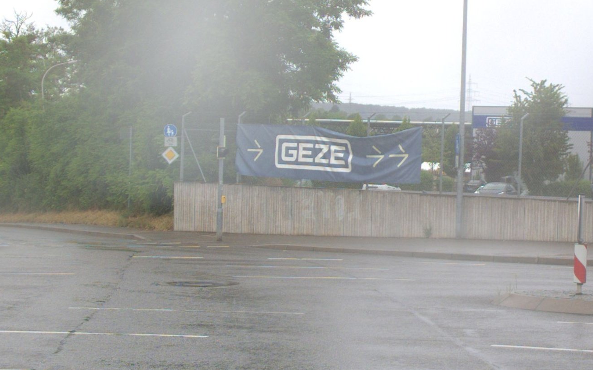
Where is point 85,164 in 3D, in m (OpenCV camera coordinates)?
(-9.22, -0.88, 67.97)

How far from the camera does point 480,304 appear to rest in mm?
20050

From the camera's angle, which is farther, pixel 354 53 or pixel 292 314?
pixel 354 53

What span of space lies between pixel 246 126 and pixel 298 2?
441cm

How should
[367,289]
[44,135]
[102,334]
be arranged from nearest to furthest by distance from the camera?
[102,334]
[367,289]
[44,135]

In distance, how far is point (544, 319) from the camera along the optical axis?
17.9 meters

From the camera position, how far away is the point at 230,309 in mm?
18758

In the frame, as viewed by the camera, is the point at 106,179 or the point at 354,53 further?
the point at 106,179

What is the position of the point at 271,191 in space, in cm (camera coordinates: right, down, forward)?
(-71, 19, 4455)

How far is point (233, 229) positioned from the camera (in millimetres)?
41437

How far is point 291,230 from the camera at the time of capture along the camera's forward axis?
145ft

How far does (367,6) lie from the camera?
50.5m

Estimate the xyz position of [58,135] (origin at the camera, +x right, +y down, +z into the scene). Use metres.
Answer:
(-11.30, -2.34, 73.84)

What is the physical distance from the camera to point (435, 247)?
35770mm

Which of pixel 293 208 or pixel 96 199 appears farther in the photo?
pixel 96 199

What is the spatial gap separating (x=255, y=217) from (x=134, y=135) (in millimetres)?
16883

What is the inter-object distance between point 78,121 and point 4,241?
34.4m

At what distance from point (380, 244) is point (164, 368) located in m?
24.5

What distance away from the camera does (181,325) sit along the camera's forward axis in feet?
56.7

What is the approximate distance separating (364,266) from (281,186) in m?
15.4

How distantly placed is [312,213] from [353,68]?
7367mm

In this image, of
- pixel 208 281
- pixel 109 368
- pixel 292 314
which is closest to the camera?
pixel 109 368

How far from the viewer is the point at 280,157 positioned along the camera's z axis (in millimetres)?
44565
